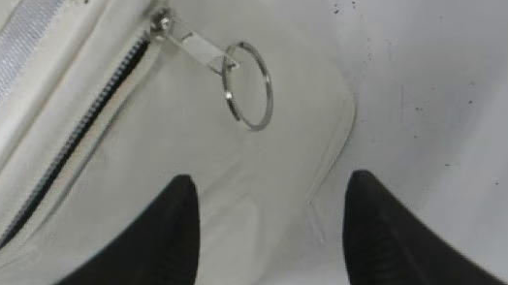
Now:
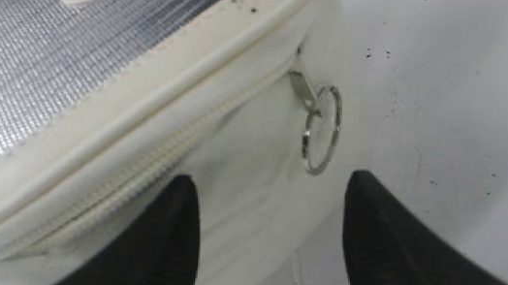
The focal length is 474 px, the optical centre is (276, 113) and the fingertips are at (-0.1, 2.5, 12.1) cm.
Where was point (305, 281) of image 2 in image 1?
[322, 231]
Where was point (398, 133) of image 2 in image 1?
[378, 74]
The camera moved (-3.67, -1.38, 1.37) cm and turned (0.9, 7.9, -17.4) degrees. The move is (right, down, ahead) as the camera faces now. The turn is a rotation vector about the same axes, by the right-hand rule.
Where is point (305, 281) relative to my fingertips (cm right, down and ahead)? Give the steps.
In image 1: (322, 231)
Lens distortion: small
Without the rotation = (322, 231) rotated by (-0.9, -7.9, 17.4) degrees = (219, 238)
Disparity in x = 219 - 305 = -86 px
Pixels from centre = 219 - 276 = -57 px
Depth = (focal length * move right - pixels from centre * move ahead) / disparity = (474 * (-3.67) - (-57) * 1.37) / (-86) = (-1739.58 - (-78.09)) / (-86) = -1661.49 / (-86) = 19.3 cm
Right of the camera = (x - centre x) * depth / focal length = (305 - 276) * 19.3 / 474 = 1.2 cm
Down from the camera = (y - centre y) * depth / focal length = (281 - 113) * 19.3 / 474 = 6.8 cm
From the fingertips = (right, down, depth) - fingertips = (1.2, 6.8, 19.3) - (-0.1, 2.5, 12.1) = (1.3, 4.3, 7.2) cm
Would closing now pinch that exact spot? no
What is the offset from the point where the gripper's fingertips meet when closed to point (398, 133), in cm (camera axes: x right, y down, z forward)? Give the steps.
In image 1: (378, 74)
Lens distortion: small
Without the rotation = (378, 74) rotated by (-0.9, -7.9, 17.4) degrees = (318, 104)
Disparity in x = 318 - 398 = -80 px
Pixels from centre = 318 - 276 = 42 px
Depth = (focal length * move right - pixels from centre * move ahead) / disparity = (474 * (-3.67) - 42 * 1.37) / (-80) = (-1739.58 - 57.54) / (-80) = -1797.12 / (-80) = 22.5 cm
Right of the camera = (x - centre x) * depth / focal length = (398 - 276) * 22.5 / 474 = 5.8 cm
Down from the camera = (y - centre y) * depth / focal length = (133 - 113) * 22.5 / 474 = 0.9 cm
From the fingertips = (right, down, depth) - fingertips = (5.8, 0.9, 22.5) - (-0.1, 2.5, 12.1) = (5.9, -1.6, 10.4) cm
Would closing now pinch that exact spot? no
